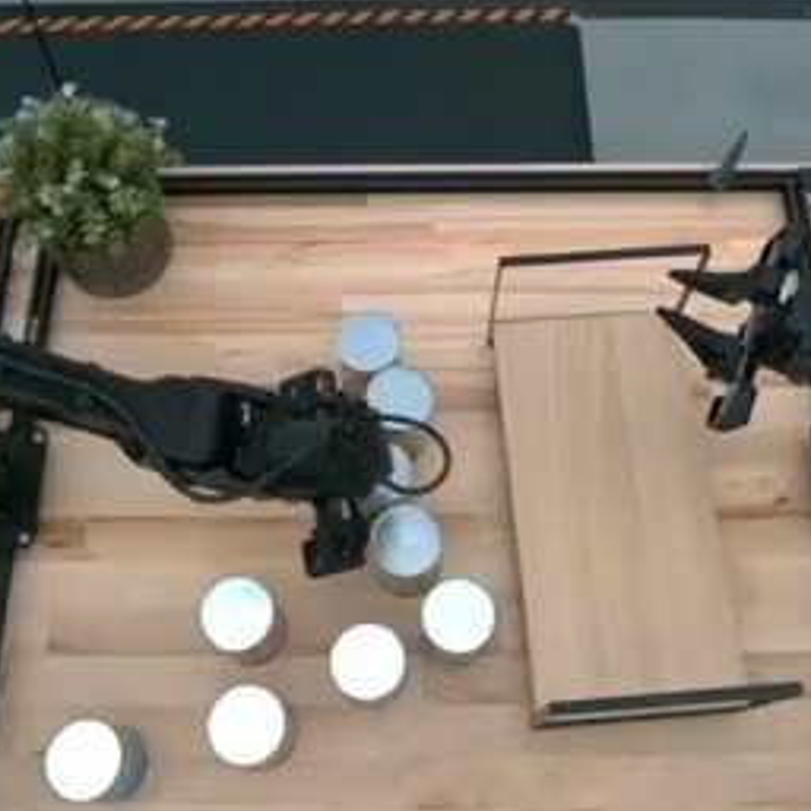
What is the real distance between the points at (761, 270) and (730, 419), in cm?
13.1
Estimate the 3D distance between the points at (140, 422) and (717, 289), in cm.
49.7
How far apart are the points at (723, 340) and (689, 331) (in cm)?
3.0
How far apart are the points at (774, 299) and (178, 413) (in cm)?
50.6
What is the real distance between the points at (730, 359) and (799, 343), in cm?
6.2
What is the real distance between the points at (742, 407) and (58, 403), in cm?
52.5
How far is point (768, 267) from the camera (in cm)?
85.8
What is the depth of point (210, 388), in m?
0.757
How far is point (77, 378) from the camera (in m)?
0.710
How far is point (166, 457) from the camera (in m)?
0.733
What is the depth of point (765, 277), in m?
0.856
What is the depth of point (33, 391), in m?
0.689
